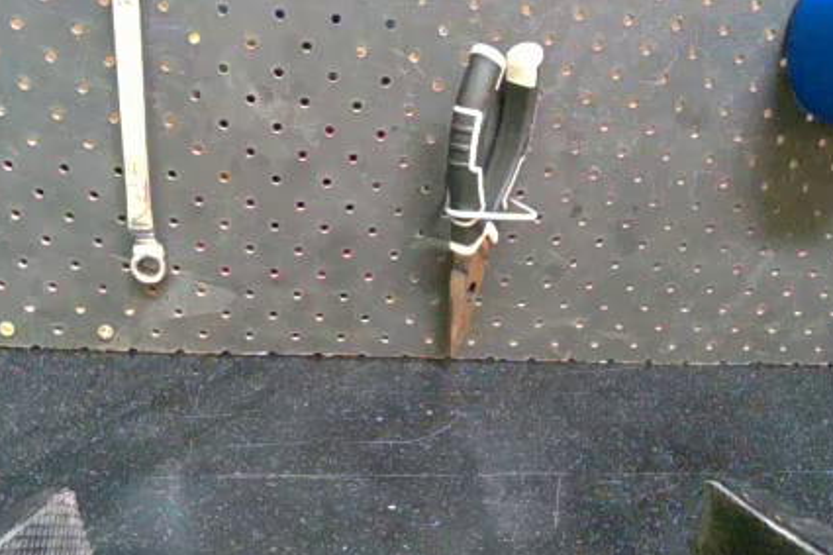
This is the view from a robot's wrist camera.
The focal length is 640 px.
Does the pliers at pixel <485, 153> lie closer than 0.4 m to the tips of the claw?
[A] Yes [B] No
=> [A]
